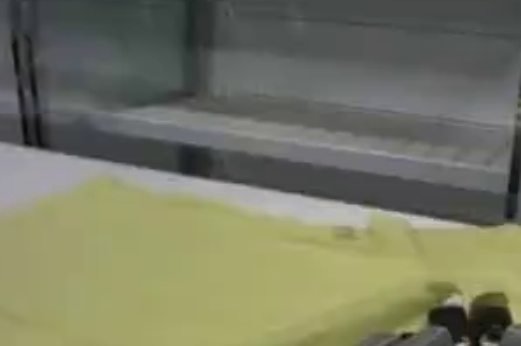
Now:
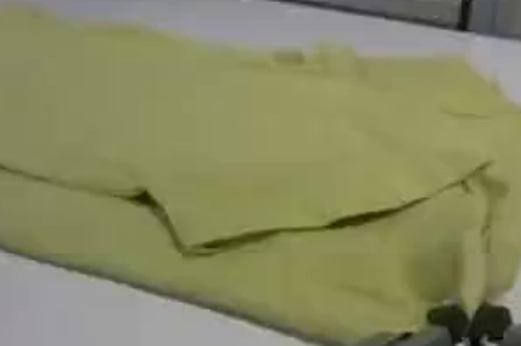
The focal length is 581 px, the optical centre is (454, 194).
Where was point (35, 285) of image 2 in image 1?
out of view
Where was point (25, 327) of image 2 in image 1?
out of view
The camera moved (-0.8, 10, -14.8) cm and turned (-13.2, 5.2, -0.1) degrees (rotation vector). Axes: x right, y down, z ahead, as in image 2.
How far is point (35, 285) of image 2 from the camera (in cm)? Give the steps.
Same point in image 1: out of view, so can't triangulate
Depth by eye ≈ 24.1 cm
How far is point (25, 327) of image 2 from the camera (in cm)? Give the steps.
Same point in image 1: out of view, so can't triangulate
Depth by eye ≈ 22.2 cm
